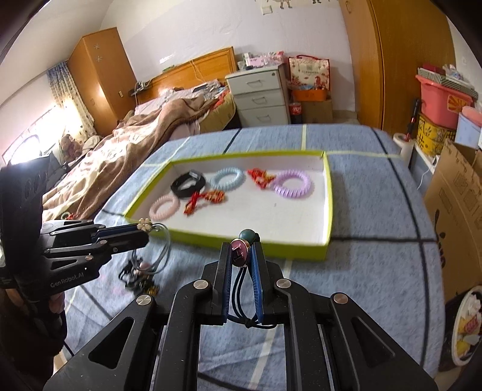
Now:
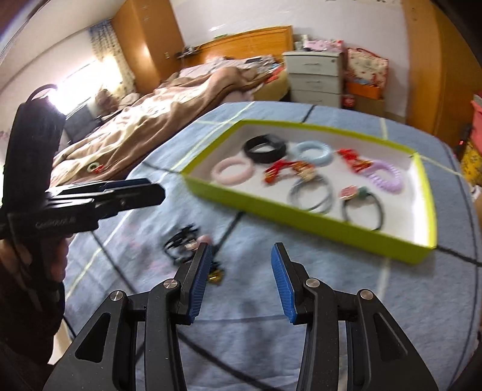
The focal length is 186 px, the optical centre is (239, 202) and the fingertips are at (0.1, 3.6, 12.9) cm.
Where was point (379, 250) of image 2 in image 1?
[278, 254]
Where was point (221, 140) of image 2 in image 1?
[155, 182]
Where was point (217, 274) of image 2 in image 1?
[153, 289]
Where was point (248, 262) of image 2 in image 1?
[172, 279]
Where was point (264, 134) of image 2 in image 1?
[188, 171]
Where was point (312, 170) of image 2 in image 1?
[222, 196]
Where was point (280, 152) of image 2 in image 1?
[198, 186]
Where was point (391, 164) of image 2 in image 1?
[301, 171]
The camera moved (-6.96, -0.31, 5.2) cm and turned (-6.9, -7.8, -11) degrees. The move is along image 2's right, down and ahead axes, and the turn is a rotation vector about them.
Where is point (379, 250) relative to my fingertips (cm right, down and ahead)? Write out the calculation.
Match in image 1: (278, 254)
Lens distortion: too large to triangulate
Depth by eye: about 12.1 cm
Right of the camera: about 11.9 cm
Down from the camera: about 4.1 cm
From the fingertips = (right, down, depth) - fingertips = (11.9, 4.1, 12.1) - (0.1, 3.6, 12.9) = (11.8, 0.5, -0.8) cm
Between the fingers? no
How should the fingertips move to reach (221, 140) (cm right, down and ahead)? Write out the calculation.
Match in image 1: (155, 182)
Lens distortion: too large to triangulate
Depth by eye: about 26.3 cm
Right of the camera: about -2.7 cm
Down from the camera: about -9.2 cm
From the fingertips = (right, down, depth) - fingertips = (-2.7, -9.2, 26.3) - (0.1, 3.6, 12.9) = (-2.8, -12.8, 13.4) cm
Between the fingers? no
